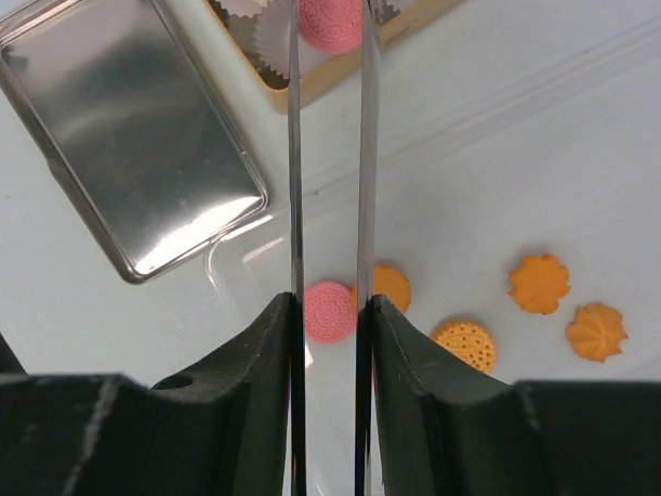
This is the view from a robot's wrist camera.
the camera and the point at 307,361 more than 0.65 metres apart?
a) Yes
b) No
b) No
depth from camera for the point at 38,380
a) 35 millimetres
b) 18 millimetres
a) 35 millimetres
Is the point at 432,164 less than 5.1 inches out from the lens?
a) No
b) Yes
a) No
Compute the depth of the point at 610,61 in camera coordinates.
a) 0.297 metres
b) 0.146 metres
a) 0.297 metres
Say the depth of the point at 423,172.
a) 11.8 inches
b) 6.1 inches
a) 11.8 inches
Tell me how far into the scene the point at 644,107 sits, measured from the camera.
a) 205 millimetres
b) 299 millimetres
b) 299 millimetres
